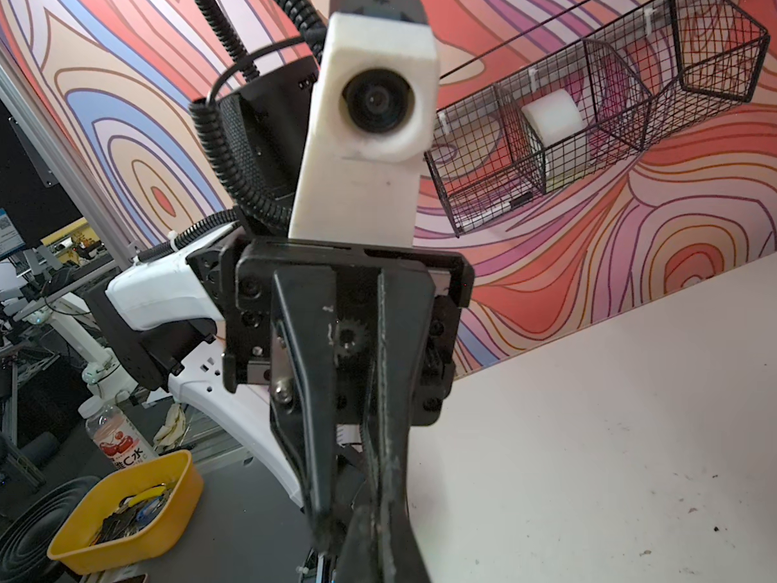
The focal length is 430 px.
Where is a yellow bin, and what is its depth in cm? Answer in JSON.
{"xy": [173, 469], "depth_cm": 79.2}
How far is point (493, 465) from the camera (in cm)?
56.9
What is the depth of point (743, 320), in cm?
58.6
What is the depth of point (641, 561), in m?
0.413
